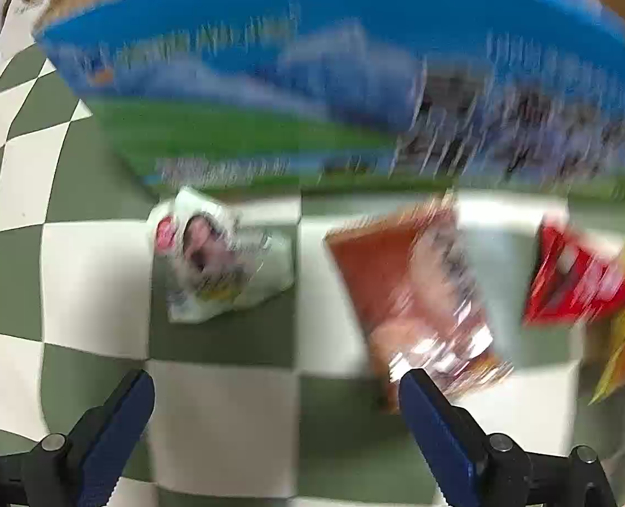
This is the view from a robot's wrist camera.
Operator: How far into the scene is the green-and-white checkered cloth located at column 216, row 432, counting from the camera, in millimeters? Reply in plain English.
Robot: The green-and-white checkered cloth located at column 216, row 432 is at a depth of 143 mm.
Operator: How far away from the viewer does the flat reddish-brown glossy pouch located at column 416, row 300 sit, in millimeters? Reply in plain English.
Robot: From where the picture was taken, the flat reddish-brown glossy pouch located at column 416, row 300 is about 148 mm away.
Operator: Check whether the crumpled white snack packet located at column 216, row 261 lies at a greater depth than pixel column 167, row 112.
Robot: Yes.
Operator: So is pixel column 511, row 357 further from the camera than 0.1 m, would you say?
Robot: Yes.
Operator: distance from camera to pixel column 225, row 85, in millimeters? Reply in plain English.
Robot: In camera coordinates, pixel column 225, row 85 has a depth of 97 mm.
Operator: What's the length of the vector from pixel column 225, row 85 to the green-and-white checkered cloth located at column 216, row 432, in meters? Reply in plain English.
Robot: The Euclidean distance from pixel column 225, row 85 to the green-and-white checkered cloth located at column 216, row 432 measures 0.149 m.
